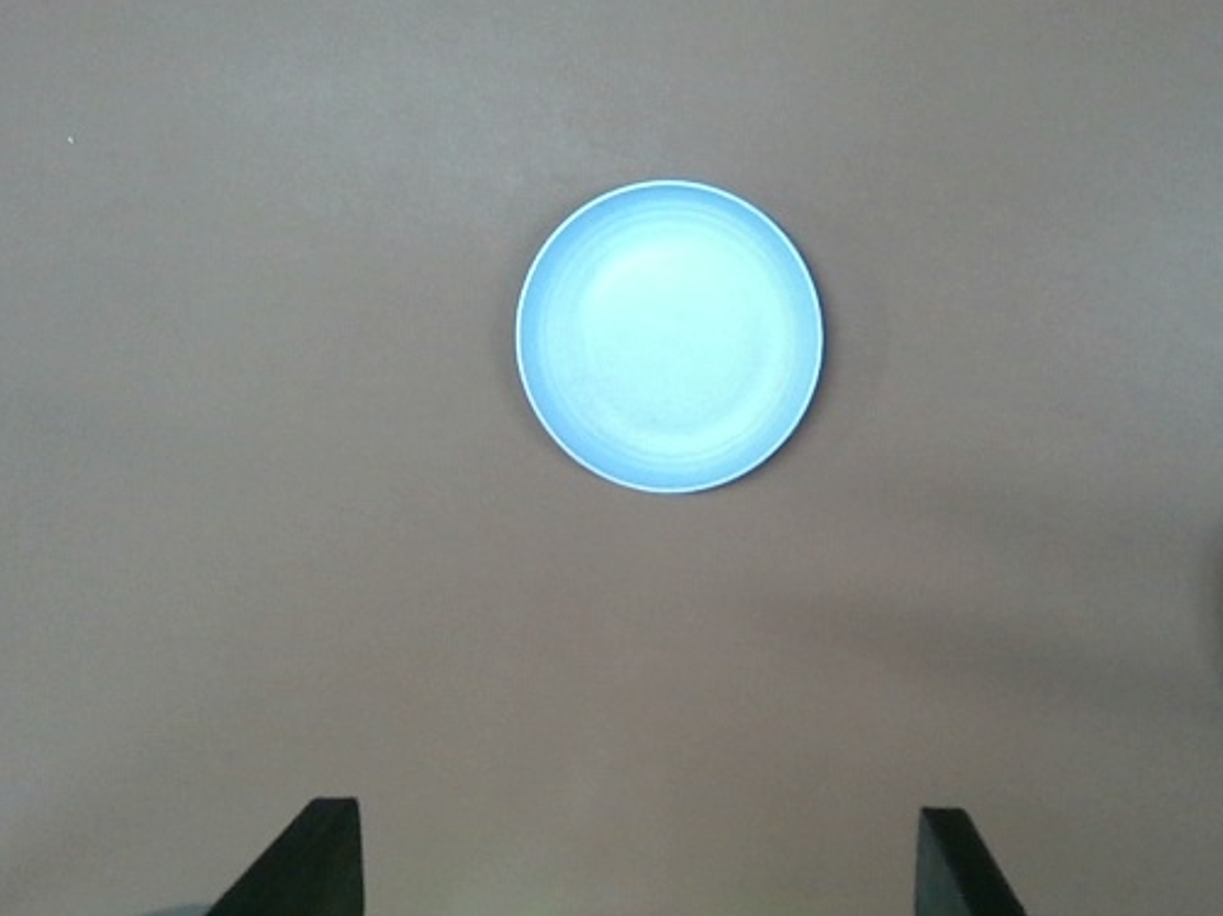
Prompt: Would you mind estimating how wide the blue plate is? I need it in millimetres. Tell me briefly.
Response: The blue plate: about 199 mm.

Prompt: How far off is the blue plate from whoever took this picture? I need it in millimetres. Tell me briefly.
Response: Looks like 622 mm.

